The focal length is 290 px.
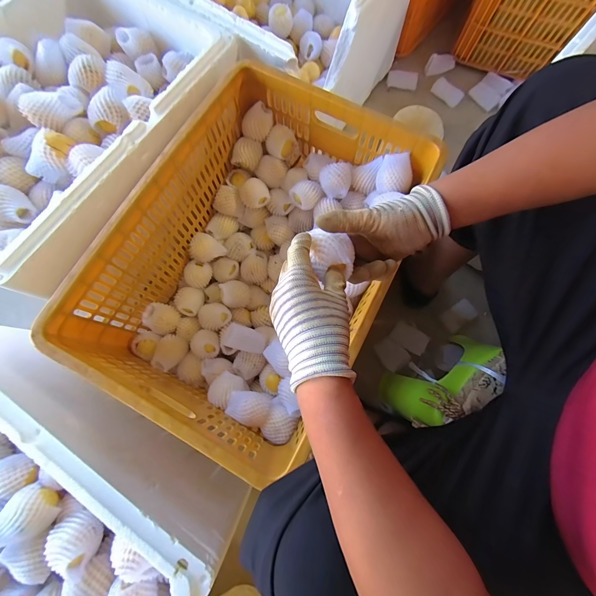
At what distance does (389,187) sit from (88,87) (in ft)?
1.974

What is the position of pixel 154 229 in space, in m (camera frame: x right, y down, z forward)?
(-0.256, -0.123, 0.515)

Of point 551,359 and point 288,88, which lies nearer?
point 551,359

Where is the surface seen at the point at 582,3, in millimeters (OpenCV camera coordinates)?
(697, -722, 705)

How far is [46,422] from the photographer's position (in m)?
0.406

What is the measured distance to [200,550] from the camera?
36.5 cm

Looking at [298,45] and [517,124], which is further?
[298,45]

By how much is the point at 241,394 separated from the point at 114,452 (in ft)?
0.667

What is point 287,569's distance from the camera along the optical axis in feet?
0.828

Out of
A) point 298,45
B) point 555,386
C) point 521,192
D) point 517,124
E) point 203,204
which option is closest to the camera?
point 521,192

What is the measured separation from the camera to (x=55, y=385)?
484 mm

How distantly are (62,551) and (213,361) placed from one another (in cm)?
32.4

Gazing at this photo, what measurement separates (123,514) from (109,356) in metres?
0.234

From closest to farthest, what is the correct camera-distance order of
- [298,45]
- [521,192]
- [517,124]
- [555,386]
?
[521,192]
[555,386]
[517,124]
[298,45]

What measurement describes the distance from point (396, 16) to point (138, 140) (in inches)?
30.11

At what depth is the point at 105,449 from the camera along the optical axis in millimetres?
428

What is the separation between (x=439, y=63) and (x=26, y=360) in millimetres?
1256

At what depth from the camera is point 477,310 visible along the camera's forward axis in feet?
2.318

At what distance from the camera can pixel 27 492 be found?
16.11 inches

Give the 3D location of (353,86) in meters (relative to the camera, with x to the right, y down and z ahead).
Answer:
(0.190, -0.729, 0.990)

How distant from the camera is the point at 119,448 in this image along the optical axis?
1.476 ft

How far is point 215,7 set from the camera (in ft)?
1.840
